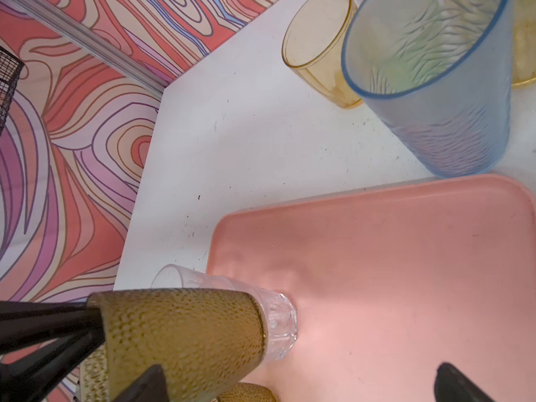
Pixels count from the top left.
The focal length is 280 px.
Q: Image-space vertical direction needed to move the salmon-pink tray at <408, 271> onto the ribbed blue-grey plastic tumbler: up or down?
(A) down
(B) up
A: B
Q: From the camera's view, is my hand to the right of the salmon-pink tray at <408, 271>?
(A) No
(B) Yes
A: A
Q: Along the horizontal axis, is the ribbed blue-grey plastic tumbler right of the end effector?
(A) Yes
(B) No
A: A
